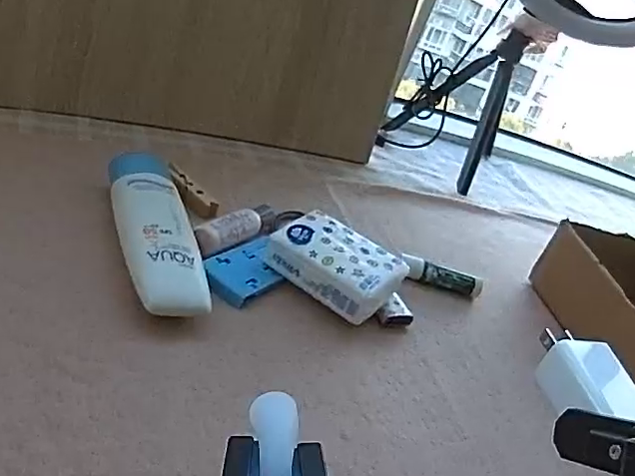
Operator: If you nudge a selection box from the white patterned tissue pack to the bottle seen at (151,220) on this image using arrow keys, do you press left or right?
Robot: left
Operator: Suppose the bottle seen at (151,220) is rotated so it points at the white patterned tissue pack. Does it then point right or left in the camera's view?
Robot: right
